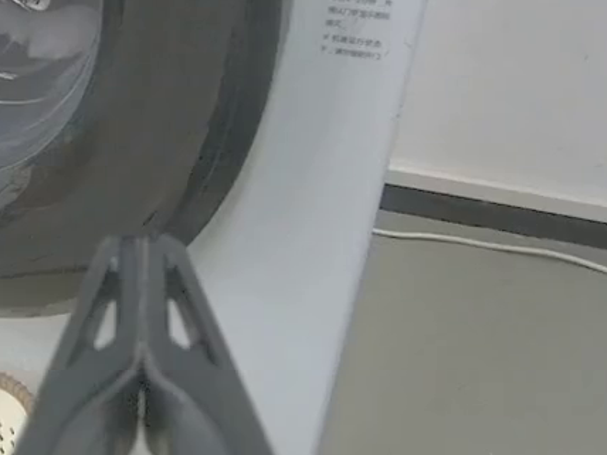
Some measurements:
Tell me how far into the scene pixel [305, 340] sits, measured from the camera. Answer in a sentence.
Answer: Seen from the camera, pixel [305, 340] lies at a depth of 47.8 cm.
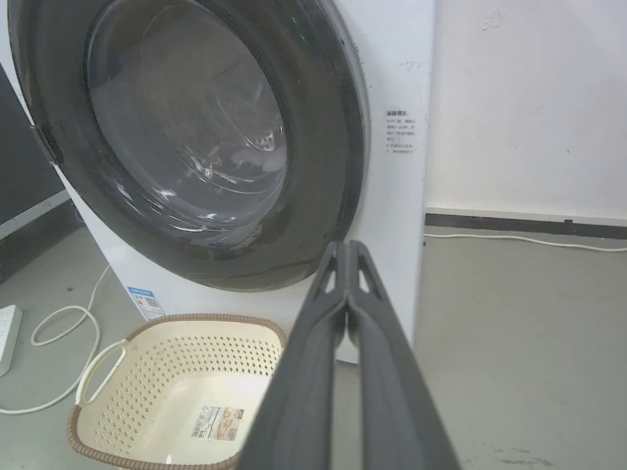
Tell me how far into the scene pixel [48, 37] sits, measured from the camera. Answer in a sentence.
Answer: Seen from the camera, pixel [48, 37] lies at a depth of 39.8 cm.
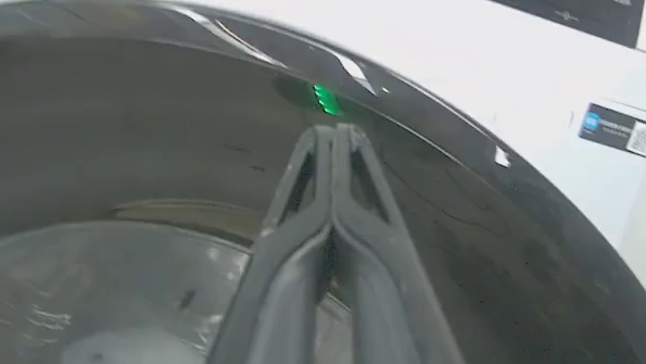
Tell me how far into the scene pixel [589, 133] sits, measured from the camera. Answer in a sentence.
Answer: Seen from the camera, pixel [589, 133] lies at a depth of 37.0 cm.
